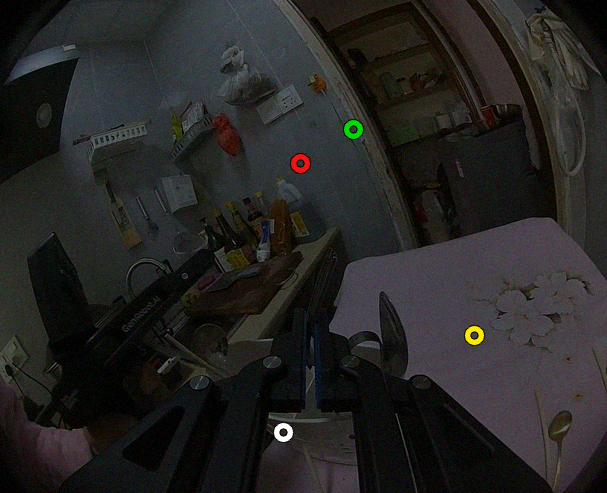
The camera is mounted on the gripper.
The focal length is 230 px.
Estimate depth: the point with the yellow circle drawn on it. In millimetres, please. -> 221 millimetres.
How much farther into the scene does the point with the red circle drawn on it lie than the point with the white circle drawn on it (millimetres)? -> 653 millimetres.
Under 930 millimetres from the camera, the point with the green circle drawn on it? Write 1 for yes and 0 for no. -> 1
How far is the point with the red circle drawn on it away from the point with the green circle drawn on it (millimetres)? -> 228 millimetres.
